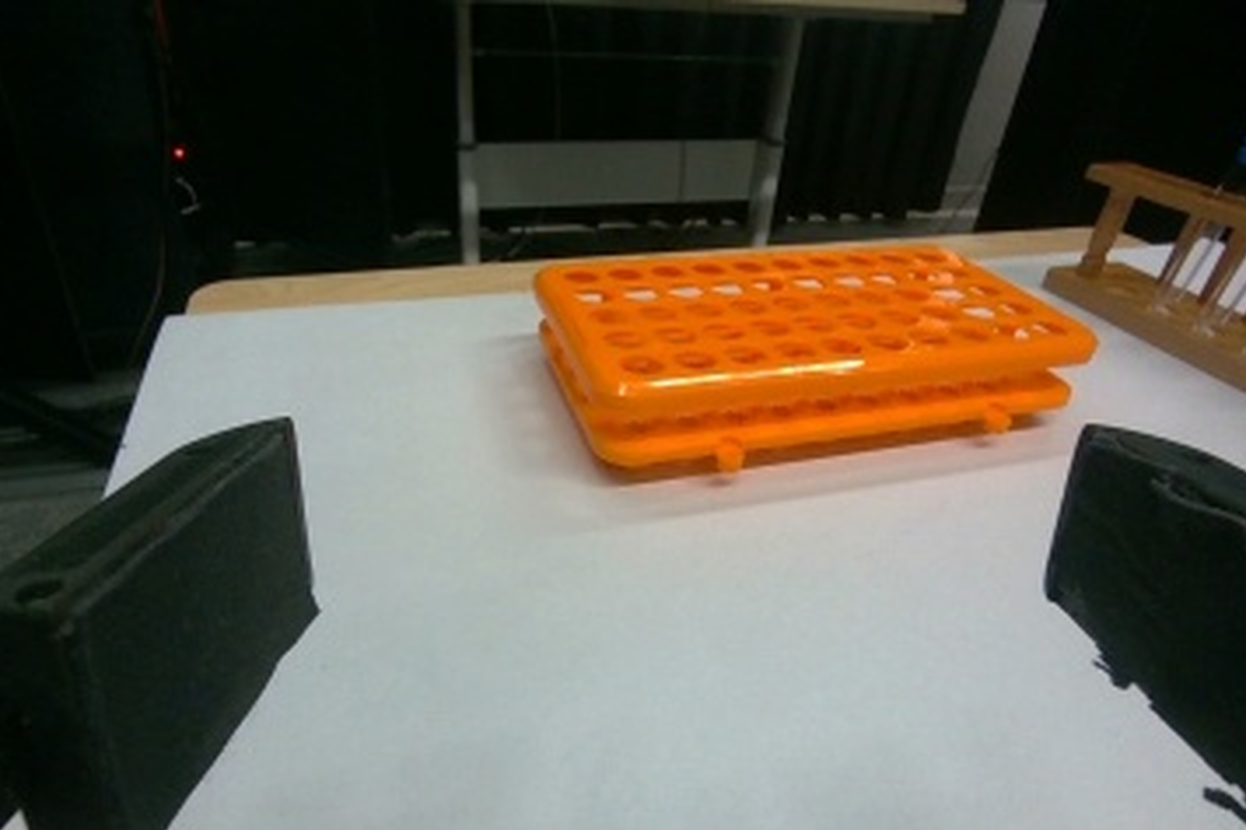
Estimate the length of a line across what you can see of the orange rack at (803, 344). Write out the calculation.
Real size ≈ 24.8 cm
Opposite edges: (555, 373), (1093, 343)
Size in the image = sqrt((1093 - 555)^2 + (373 - 343)^2) = 539 px
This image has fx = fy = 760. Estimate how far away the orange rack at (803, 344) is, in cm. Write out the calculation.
Depth = focal length * real size / size in the image = 760 * 24.8 / 539 = 35.0 cm
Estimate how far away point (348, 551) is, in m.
0.27
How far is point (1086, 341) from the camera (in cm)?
34.7
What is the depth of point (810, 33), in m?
2.20
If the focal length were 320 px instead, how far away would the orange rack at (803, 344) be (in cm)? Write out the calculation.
Depth = focal length * real size / size in the image = 320 * 24.8 / 539 = 14.7 cm
